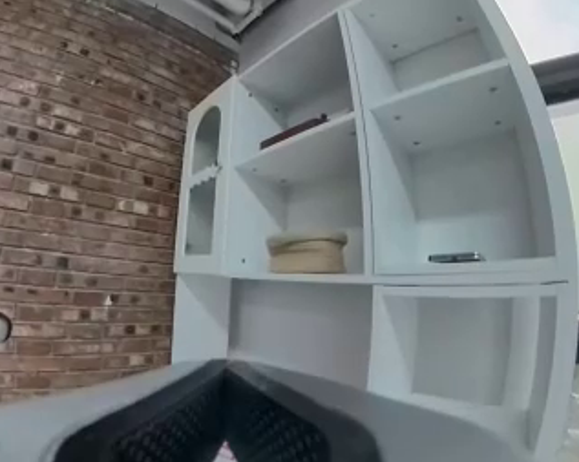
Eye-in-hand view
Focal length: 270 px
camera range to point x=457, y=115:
51.0 cm
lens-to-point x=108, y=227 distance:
83.8 cm
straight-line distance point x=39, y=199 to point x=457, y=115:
115.1 cm
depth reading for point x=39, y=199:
65.7 cm
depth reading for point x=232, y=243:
74.5 cm
